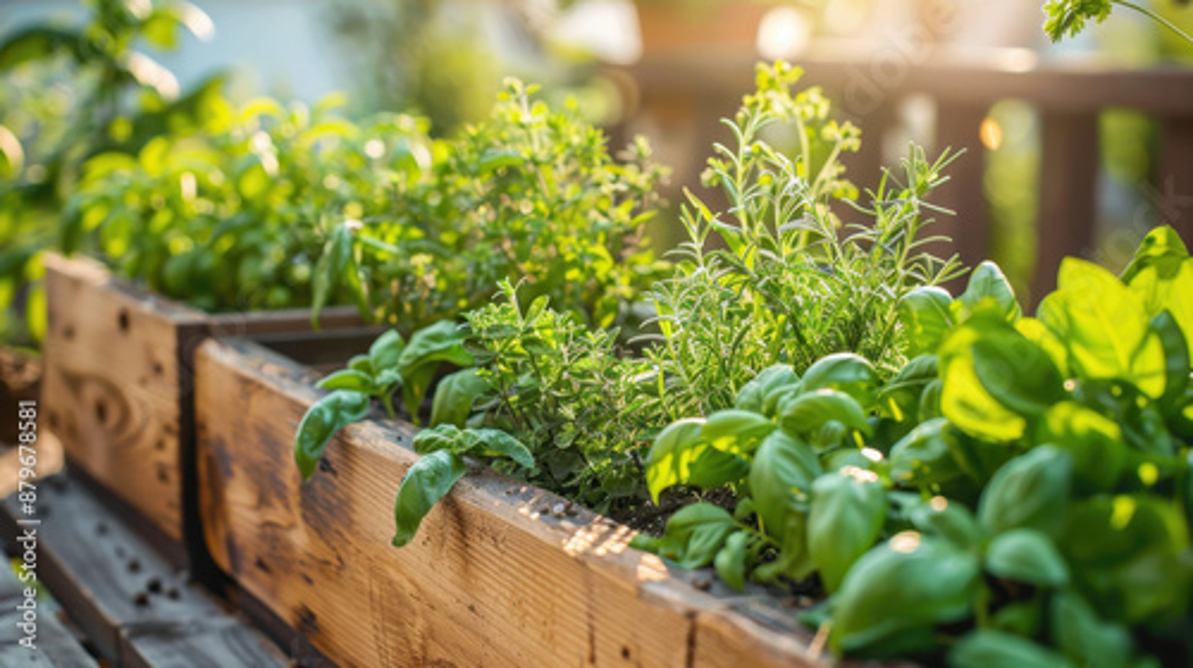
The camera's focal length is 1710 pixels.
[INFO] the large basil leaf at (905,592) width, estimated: 0.05 m
